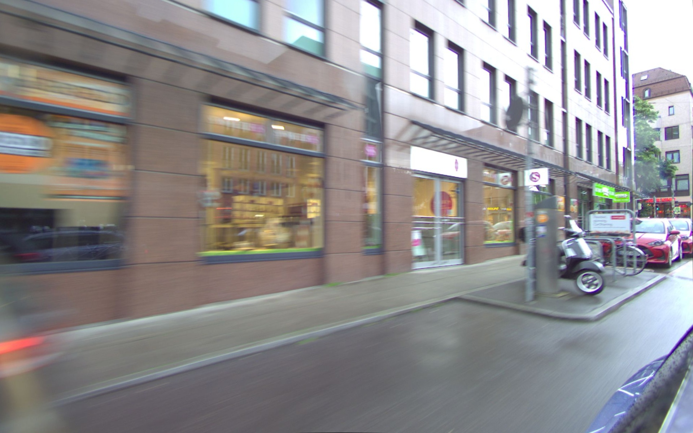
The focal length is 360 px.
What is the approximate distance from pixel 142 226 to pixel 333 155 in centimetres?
383

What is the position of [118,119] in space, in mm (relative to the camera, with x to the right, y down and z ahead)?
(-3188, -1272, 5127)

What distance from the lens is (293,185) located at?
1599 cm

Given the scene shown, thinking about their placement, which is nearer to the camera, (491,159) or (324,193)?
(324,193)

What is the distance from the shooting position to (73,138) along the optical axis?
491cm

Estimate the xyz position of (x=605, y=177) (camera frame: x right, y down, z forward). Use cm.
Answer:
(1419, -179, 1929)

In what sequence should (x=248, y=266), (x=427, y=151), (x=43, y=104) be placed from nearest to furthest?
(x=43, y=104), (x=248, y=266), (x=427, y=151)

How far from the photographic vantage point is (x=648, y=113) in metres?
42.5

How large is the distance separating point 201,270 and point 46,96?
9.99ft

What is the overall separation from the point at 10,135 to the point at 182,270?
2648mm

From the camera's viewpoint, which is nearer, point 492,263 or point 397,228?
point 397,228

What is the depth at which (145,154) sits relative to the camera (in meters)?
5.28

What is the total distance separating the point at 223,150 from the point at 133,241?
5.95m

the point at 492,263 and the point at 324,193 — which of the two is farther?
the point at 492,263

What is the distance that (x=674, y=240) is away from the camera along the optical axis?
10698mm

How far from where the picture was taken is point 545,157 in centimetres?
1486

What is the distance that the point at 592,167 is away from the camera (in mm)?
18726

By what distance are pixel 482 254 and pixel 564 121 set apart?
933 cm

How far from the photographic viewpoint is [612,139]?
21596mm

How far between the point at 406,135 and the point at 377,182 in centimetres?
140

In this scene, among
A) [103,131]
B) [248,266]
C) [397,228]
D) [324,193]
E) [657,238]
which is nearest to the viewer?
[103,131]

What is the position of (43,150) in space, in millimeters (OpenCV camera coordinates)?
(-3847, -764, 4617)

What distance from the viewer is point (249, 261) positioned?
6.44 meters
